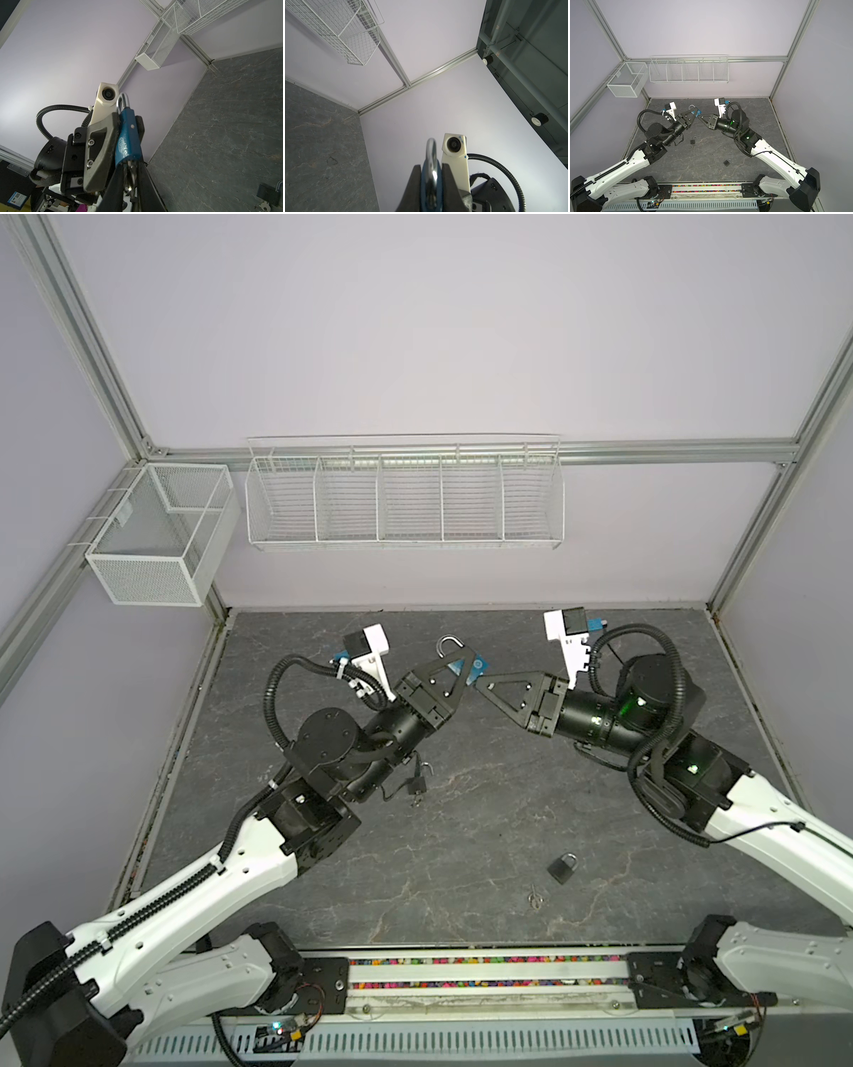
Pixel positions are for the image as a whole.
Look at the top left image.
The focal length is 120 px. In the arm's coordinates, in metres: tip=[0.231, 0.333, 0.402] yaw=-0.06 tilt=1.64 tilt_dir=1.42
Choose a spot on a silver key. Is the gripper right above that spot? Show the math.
Silver key: pixel (130, 174)
Spot straight below the gripper: (128, 169)
Offset right in the picture ~ 0.006 m
Offset up in the picture ~ -0.009 m
Picture right, in the arm's axes = (cos(yaw), sin(yaw)) = (cos(-0.06), sin(-0.06)) = (0.998, -0.060)
Picture up, in the arm's axes = (-sin(yaw), cos(yaw)) = (0.060, 0.998)
Move = offset right * picture right + offset up * picture up = 0.006 * (0.998, -0.060) + (-0.009) * (0.060, 0.998) = (0.005, -0.009) m
Target = tip + move = (0.231, 0.333) + (0.005, -0.009) = (0.236, 0.324) m
Length of the move = sqrt(0.005**2 + (-0.009)**2) = 0.010 m
Lined up (within 0.02 m)? 0.010 < 0.02, so yes
